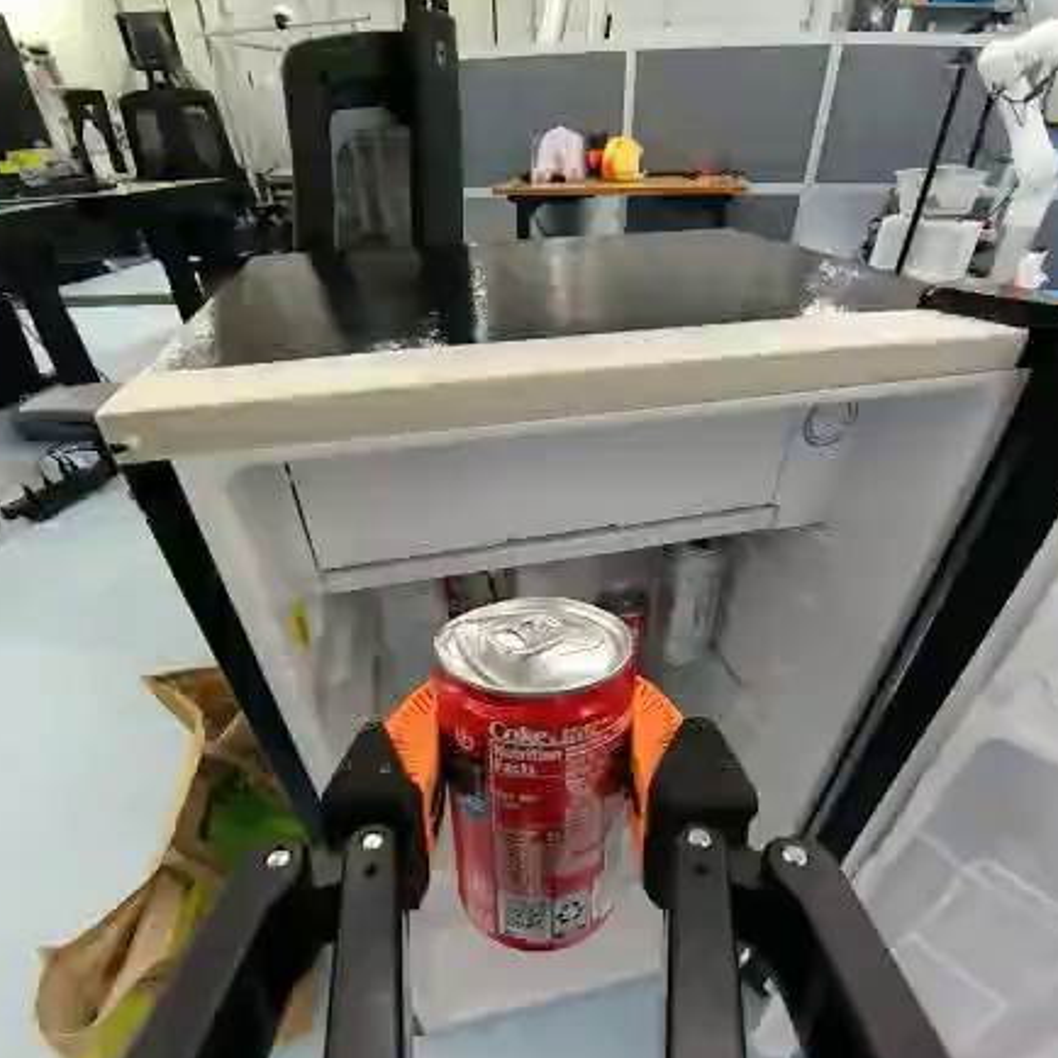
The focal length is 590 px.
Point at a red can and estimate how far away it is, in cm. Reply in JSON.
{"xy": [537, 674], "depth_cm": 15.5}
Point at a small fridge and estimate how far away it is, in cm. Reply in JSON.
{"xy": [986, 669], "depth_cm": 34.8}
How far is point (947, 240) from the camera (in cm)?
210.1
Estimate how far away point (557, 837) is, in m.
0.167
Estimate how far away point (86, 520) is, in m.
1.826
